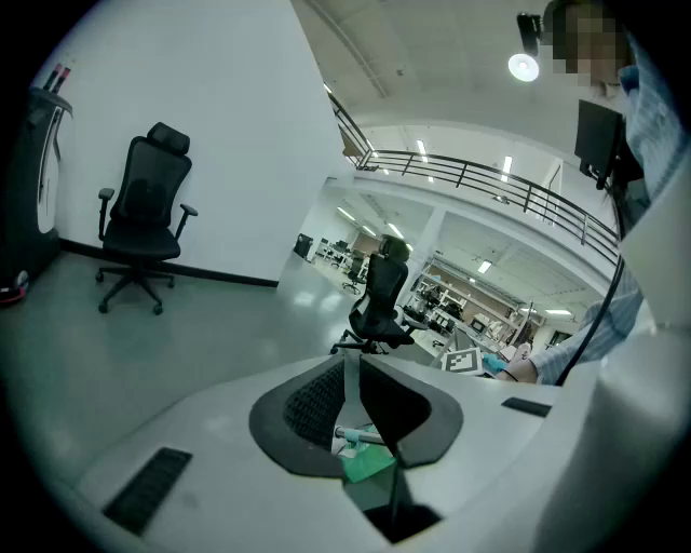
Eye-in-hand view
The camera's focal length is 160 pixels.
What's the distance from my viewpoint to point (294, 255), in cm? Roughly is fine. 486 cm.
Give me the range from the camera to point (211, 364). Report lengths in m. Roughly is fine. 0.71 m.
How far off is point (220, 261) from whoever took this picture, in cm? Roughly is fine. 143 cm.
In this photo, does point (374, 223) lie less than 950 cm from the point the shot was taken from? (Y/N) Y.
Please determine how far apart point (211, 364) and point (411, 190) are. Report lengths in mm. 3984 mm.
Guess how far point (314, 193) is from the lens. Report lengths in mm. 1861 mm.
